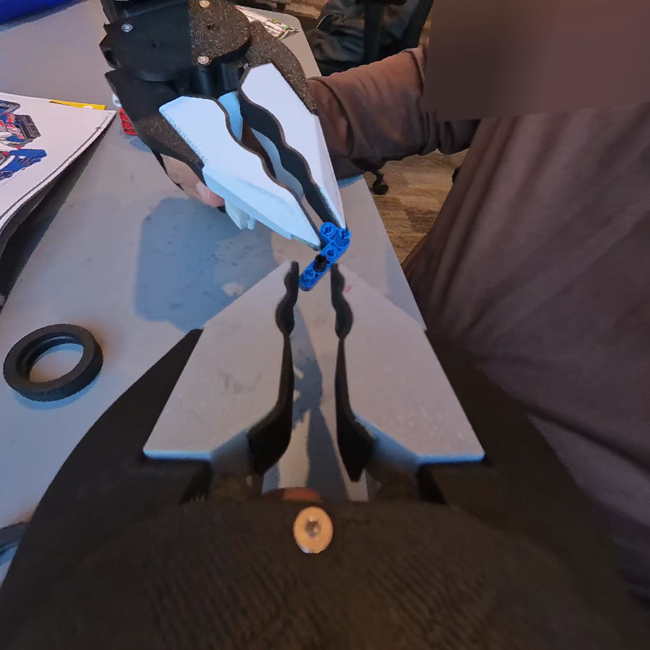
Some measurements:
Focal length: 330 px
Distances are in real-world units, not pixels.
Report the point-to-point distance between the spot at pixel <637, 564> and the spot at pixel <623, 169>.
The direct distance between the spot at pixel <637, 564> and the spot at pixel <623, 169> works out to 201 millimeters.
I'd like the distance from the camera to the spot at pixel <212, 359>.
Measured from the camera, the spot at pixel <212, 359> is 85 millimeters away.
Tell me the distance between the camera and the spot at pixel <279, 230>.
The spot at pixel <279, 230> is at a depth of 154 millimeters.
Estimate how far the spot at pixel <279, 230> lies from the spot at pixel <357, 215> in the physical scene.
Going straight from the spot at pixel <357, 215> to the spot at pixel <279, 230> covers 189 millimeters.
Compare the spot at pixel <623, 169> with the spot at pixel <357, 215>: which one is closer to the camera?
Between the spot at pixel <623, 169> and the spot at pixel <357, 215>, the one closer to the camera is the spot at pixel <623, 169>.
